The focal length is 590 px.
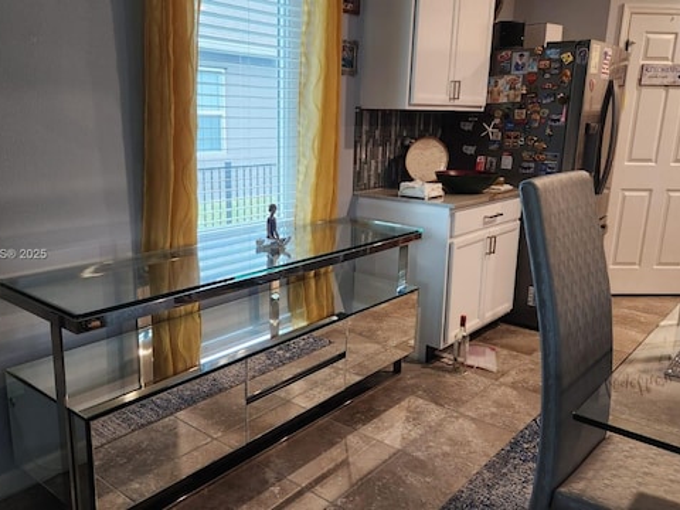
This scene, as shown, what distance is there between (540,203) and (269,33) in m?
1.79

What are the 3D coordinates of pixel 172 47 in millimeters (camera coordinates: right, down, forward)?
(-610, -754, 2114)

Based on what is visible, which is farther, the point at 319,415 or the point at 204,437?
the point at 319,415

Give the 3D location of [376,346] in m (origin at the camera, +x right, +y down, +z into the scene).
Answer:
(0.17, 0.43, 2.78)

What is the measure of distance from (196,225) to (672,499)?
1.80m

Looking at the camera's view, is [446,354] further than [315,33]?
Yes

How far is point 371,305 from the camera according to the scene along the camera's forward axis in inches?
107

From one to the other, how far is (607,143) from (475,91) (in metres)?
0.94

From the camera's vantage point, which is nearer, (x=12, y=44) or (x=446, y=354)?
(x=12, y=44)

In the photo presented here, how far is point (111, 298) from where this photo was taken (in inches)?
68.2

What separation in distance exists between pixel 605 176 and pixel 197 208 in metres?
2.68

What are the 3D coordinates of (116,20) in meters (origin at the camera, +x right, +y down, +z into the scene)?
(-0.79, -0.83, 2.05)

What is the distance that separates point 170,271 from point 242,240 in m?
0.52

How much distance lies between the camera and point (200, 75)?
2.44m

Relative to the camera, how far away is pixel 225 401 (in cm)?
205

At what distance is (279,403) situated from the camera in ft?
7.49

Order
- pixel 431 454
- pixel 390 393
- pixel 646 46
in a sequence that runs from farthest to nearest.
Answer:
pixel 646 46
pixel 390 393
pixel 431 454

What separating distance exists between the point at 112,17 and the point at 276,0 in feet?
2.98

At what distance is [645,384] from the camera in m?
1.51

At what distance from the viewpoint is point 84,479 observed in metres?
1.64

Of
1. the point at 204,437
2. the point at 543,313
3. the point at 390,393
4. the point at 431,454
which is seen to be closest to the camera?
the point at 543,313

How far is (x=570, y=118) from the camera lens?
11.3 ft

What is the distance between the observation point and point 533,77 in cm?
353
